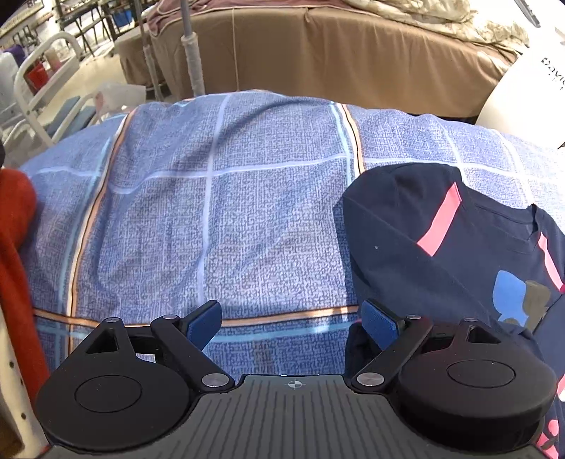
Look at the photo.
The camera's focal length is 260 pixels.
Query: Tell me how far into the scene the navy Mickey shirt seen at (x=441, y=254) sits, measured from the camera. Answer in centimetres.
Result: 23
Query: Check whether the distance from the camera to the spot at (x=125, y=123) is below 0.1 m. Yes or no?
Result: no
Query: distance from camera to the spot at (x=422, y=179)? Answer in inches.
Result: 10
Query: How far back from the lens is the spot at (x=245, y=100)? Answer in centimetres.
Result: 29
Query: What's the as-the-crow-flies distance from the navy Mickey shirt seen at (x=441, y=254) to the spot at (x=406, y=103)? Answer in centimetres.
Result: 99
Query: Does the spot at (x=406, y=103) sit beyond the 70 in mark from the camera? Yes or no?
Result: no
